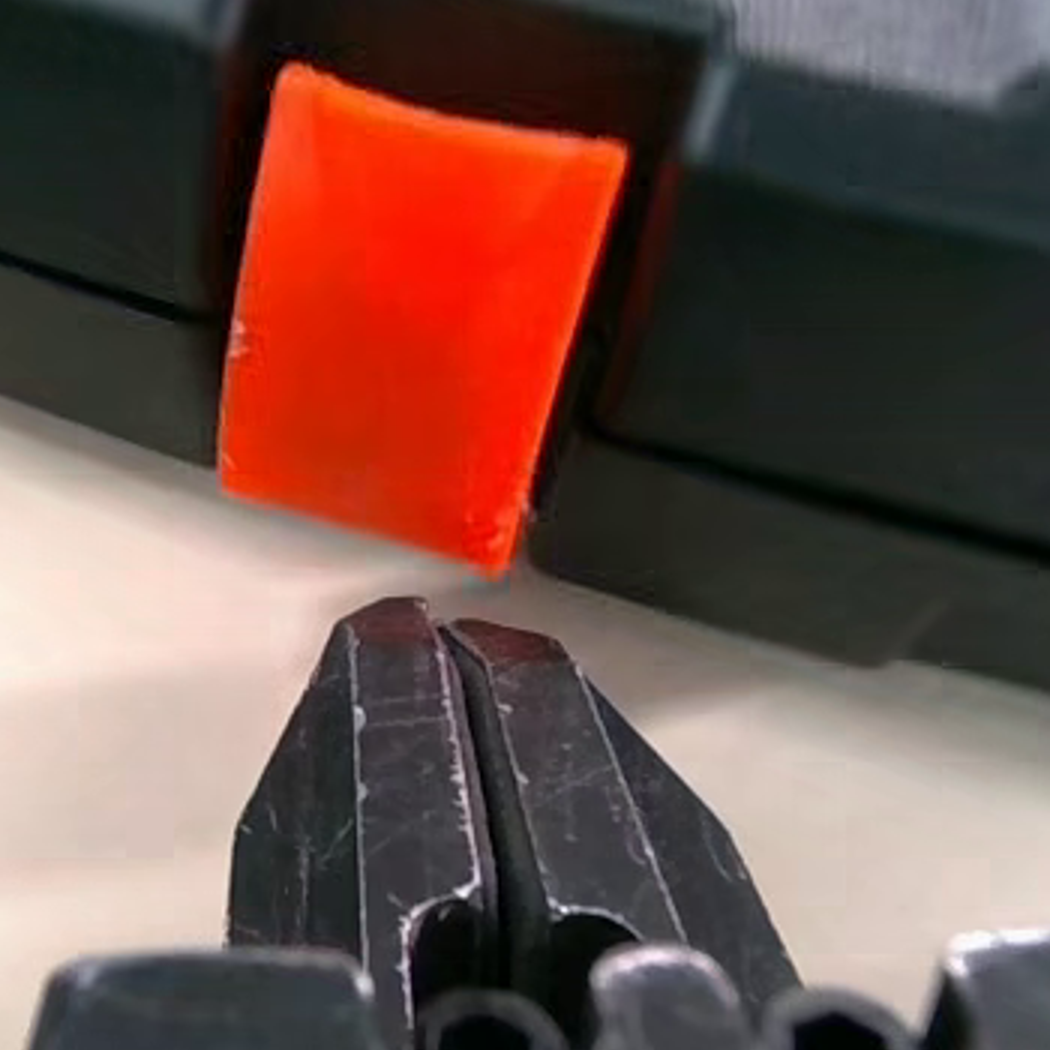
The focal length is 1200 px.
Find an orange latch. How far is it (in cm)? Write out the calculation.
Pixel: (421, 310)
Endpoints: (339, 519), (454, 115)
Size in the image = √((454 − 339)² + (519 − 115)²) = 420 px
Actual size ≈ 3.3 cm
Distance = focal length × actual size / size in the image = 1200 × 3.3 / 420 = 9.4 cm
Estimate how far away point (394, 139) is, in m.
0.084
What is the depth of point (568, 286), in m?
0.087
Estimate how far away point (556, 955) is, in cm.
6.2
